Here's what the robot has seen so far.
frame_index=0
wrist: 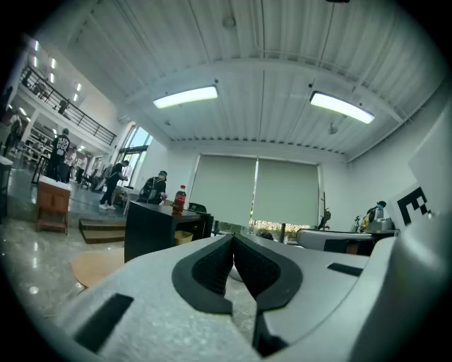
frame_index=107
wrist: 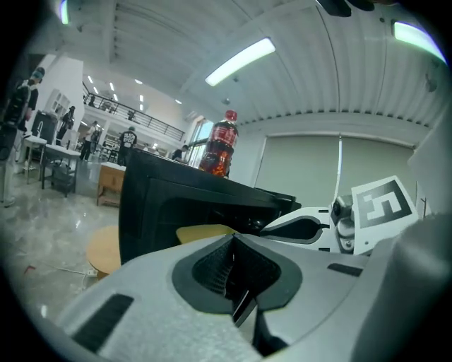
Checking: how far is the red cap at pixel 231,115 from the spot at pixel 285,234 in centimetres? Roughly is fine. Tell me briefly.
I get 26 centimetres.
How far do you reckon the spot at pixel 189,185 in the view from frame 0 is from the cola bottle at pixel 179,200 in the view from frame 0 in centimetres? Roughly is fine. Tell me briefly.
Just about 238 centimetres.
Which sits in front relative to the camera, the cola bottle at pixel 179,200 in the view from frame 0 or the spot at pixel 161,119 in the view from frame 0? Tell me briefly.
The cola bottle at pixel 179,200 in the view from frame 0 is closest.
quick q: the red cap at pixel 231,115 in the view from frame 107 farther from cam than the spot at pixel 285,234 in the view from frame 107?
Yes.
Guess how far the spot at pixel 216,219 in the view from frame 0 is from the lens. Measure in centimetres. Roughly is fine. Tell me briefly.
Roughly 259 centimetres.
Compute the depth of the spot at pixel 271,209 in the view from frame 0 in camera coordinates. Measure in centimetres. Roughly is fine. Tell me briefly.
Its depth is about 245 centimetres.
